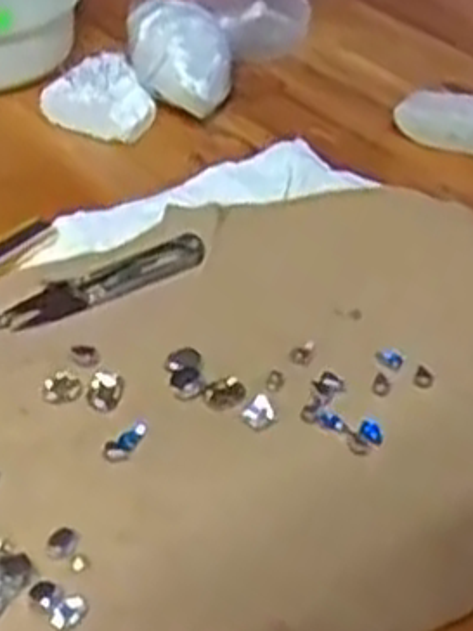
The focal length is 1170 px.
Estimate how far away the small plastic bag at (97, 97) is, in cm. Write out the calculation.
Edges: (39, 103), (156, 104)
Real size ~ 7.1 cm
Size in the image = sqrt((156 - 39)**2 + (104 - 103)**2) = 117 px
Depth = focal length * real size / size in the image = 1170 * 7.1 / 117 = 71.0 cm
